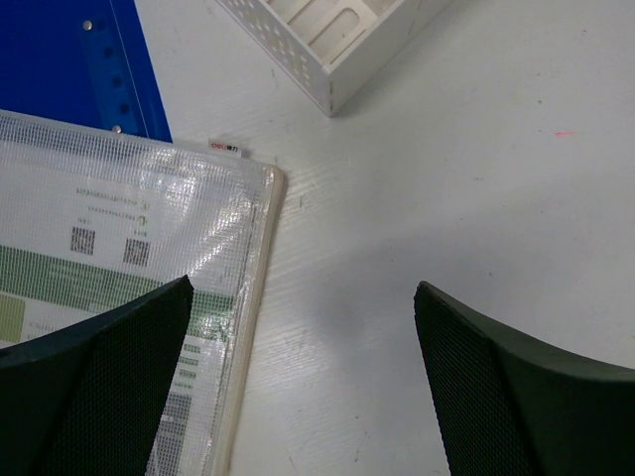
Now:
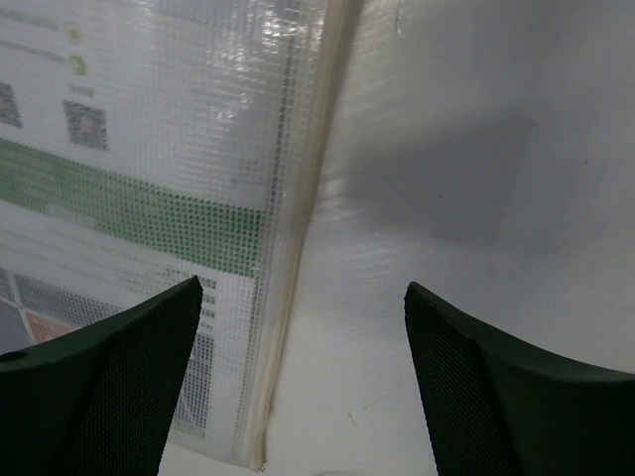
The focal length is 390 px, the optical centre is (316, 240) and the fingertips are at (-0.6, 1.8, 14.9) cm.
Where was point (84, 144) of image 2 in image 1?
[132, 262]
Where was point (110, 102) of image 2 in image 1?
[155, 238]
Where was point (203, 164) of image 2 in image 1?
[204, 269]
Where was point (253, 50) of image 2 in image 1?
[237, 213]
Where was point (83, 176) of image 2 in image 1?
[124, 282]
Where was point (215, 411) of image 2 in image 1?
[185, 468]
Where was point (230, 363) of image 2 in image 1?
[202, 419]
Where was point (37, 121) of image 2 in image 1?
[104, 250]
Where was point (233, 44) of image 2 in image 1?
[228, 210]
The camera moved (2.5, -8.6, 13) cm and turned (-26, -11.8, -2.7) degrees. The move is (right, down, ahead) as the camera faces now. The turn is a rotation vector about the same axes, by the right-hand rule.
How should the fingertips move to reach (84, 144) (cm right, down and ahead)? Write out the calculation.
In image 1: (132, 262)
Lens distortion: small
Without the rotation = (132, 262) rotated by (26, 11.8, 2.7) degrees = (216, 74)
Disparity in x = 216 − 84 = 132 px
Pixels from centre = 216 − 316 = -100 px
Depth = (focal length × move right − pixels from centre × move ahead) / disparity = (390 × 2.5 − (-100) × 13) / 132 = (975 − (-1300)) / 132 = 2275 / 132 = 17.2 cm
Right of the camera = (x − centre x) × depth / focal length = (84 − 316) × 17.2 / 390 = -10.2 cm
Down from the camera = (y − centre y) × depth / focal length = (144 − 240) × 17.2 / 390 = -4.2 cm
From the fingertips = (right, down, depth) − fingertips = (-10.2, -4.2, 17.2) − (-0.6, 1.8, 14.9) = (-9.6, -6.0, 2.3) cm
Between the fingers? no
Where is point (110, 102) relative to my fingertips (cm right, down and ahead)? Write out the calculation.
In image 1: (155, 238)
Lens distortion: small
Without the rotation = (155, 238) rotated by (26, 11.8, 2.7) degrees = (236, 47)
Disparity in x = 236 − 110 = 126 px
Pixels from centre = 236 − 316 = -80 px
Depth = (focal length × move right − pixels from centre × move ahead) / disparity = (390 × 2.5 − (-80) × 13) / 126 = (975 − (-1040)) / 126 = 2015 / 126 = 16.0 cm
Right of the camera = (x − centre x) × depth / focal length = (110 − 316) × 16.0 / 390 = -8.5 cm
Down from the camera = (y − centre y) × depth / focal length = (102 − 240) × 16.0 / 390 = -5.7 cm
From the fingertips = (right, down, depth) − fingertips = (-8.5, -5.7, 16.0) − (-0.6, 1.8, 14.9) = (-7.9, -7.5, 1.1) cm
Between the fingers? no
